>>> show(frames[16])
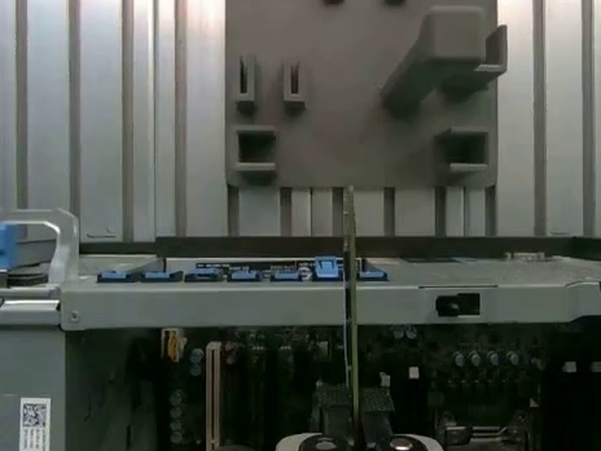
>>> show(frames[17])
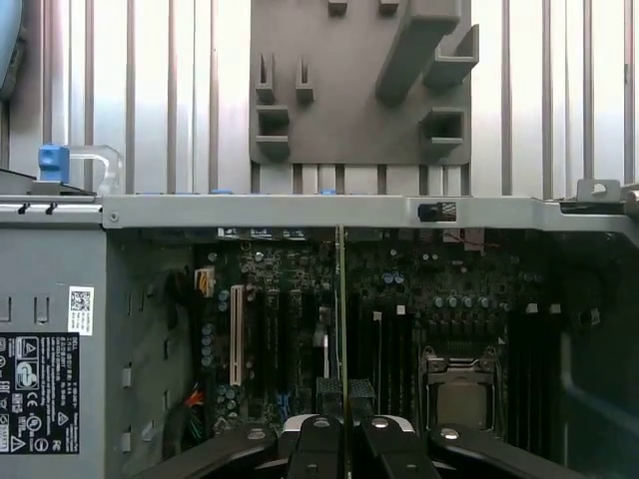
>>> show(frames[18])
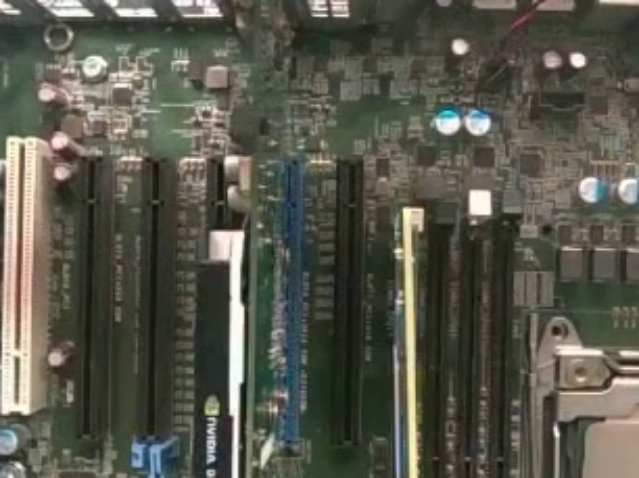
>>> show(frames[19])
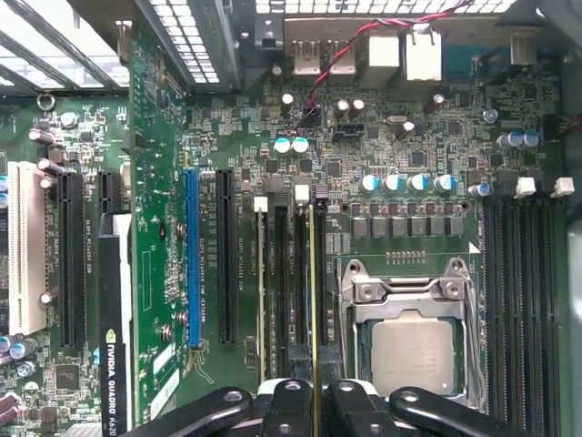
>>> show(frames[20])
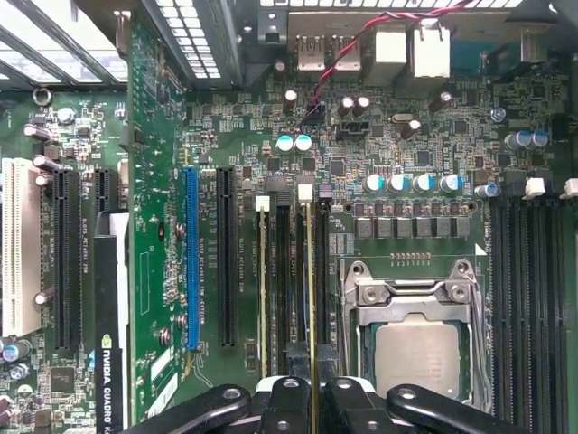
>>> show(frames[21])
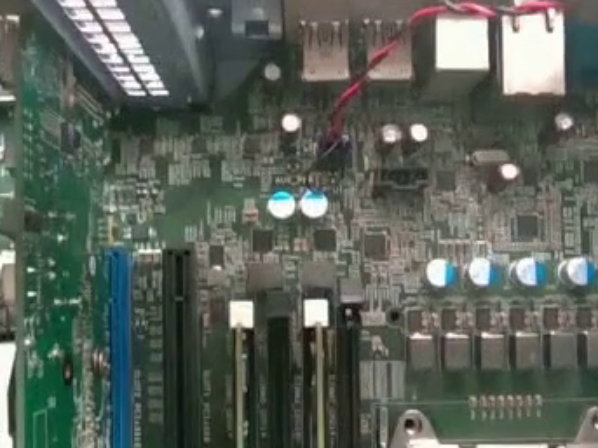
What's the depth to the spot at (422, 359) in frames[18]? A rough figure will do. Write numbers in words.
Twenty-six centimetres
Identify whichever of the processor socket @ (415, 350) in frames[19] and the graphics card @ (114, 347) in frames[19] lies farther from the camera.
The processor socket
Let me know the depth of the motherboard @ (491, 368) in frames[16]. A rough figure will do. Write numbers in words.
Thirty-eight centimetres
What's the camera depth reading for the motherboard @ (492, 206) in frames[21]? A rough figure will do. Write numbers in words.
Twenty-one centimetres
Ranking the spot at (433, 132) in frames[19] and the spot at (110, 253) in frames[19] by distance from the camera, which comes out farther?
The spot at (433, 132) in frames[19]
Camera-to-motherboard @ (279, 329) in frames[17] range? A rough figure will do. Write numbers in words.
Thirty-five centimetres
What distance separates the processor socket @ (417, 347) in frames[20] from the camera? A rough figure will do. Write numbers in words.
Eighteen centimetres
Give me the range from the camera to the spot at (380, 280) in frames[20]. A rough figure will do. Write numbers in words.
Eighteen centimetres
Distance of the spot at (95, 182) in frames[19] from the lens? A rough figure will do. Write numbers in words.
Nineteen centimetres
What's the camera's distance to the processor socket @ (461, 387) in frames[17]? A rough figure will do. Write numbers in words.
Thirty-five centimetres
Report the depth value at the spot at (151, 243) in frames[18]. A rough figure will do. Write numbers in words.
Twenty-seven centimetres
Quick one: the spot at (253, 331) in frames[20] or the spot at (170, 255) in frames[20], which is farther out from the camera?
The spot at (253, 331) in frames[20]
